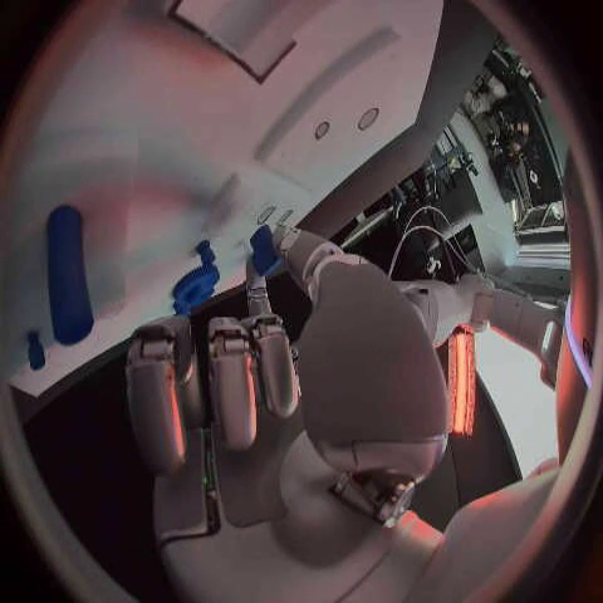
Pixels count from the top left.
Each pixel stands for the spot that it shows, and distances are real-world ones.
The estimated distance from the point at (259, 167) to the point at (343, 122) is 7.2 centimetres.
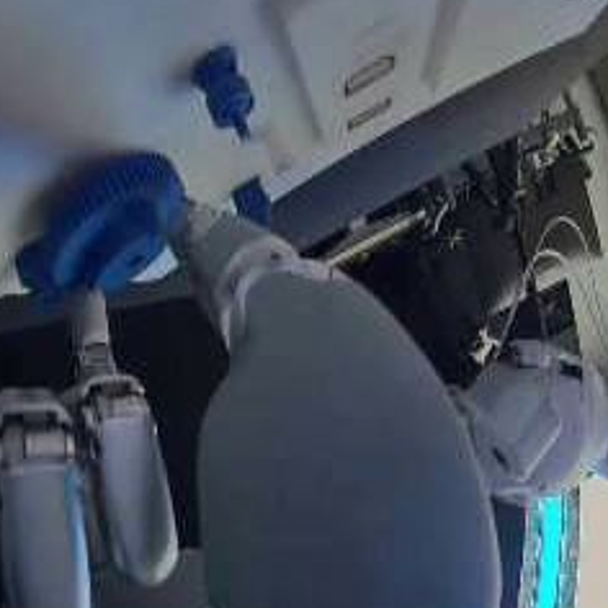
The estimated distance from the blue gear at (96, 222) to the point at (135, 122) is 3.1 centimetres.
